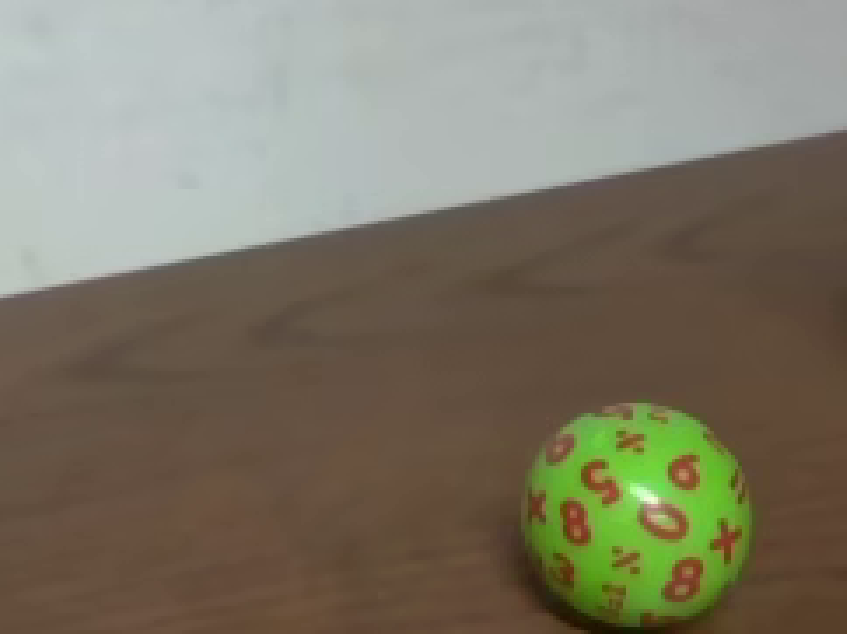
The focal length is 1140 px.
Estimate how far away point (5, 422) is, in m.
0.50
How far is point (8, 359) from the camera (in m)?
0.55
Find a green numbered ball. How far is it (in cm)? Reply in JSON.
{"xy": [638, 495], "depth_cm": 30.9}
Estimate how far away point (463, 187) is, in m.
0.63
